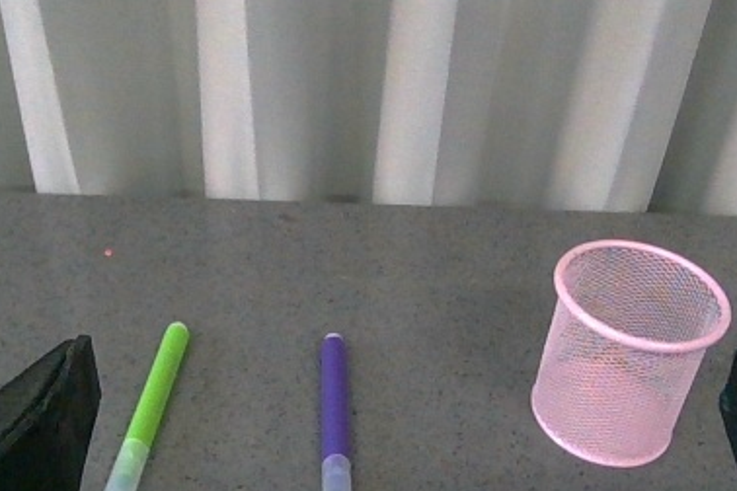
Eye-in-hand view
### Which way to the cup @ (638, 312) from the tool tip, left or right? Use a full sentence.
To reach the cup @ (638, 312), the hand has to go right.

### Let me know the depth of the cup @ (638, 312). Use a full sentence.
Relative to the camera, the cup @ (638, 312) sits at a depth of 46.2 centimetres.

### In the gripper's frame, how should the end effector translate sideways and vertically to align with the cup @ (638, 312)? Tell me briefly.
It's 17.4 centimetres right and 21.6 centimetres down.

